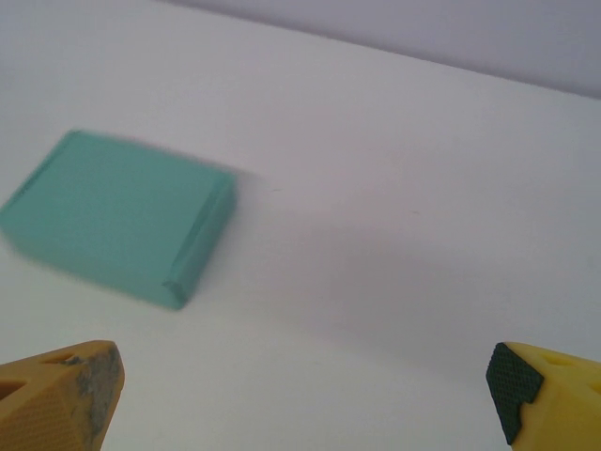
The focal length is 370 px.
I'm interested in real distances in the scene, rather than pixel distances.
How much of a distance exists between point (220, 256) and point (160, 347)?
0.269 feet

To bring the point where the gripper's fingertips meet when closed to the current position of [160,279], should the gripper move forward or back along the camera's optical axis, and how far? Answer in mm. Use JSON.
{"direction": "forward", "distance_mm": 159}

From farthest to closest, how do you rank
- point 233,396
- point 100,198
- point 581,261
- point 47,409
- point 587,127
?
point 587,127 → point 581,261 → point 100,198 → point 233,396 → point 47,409

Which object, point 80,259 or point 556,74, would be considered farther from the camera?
point 556,74

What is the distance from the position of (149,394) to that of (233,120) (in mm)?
265

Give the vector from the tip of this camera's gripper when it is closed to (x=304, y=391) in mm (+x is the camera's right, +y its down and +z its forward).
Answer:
(1, 82, 164)

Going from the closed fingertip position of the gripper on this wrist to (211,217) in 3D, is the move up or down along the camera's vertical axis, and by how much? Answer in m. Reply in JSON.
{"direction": "up", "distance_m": 0.042}

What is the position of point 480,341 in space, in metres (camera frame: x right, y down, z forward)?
(0.138, 0.090, 0.282)

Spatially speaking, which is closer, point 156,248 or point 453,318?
point 156,248

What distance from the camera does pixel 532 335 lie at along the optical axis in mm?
287

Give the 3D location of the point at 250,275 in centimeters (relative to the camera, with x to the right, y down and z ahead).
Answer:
(-4.3, 4.1, 29.9)

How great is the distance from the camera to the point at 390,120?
1.307 ft

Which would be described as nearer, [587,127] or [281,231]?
[281,231]

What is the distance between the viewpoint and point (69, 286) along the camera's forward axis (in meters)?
0.29

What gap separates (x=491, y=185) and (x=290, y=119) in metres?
0.21

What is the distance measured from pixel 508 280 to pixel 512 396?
25.8 centimetres

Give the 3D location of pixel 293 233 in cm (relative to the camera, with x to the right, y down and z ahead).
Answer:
(-0.8, 0.7, 32.1)

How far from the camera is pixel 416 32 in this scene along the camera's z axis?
0.45 meters

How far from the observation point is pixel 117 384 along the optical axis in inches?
3.71

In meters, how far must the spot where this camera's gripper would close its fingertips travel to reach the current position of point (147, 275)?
0.19

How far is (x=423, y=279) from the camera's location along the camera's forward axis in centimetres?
30.6

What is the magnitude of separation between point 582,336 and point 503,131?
22.2 cm

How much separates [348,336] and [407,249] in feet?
0.31

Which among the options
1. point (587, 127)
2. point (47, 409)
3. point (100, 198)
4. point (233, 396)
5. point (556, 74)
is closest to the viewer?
point (47, 409)

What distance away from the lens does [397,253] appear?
31.7 cm

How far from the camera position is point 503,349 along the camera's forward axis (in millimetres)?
88

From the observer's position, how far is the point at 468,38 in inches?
17.31
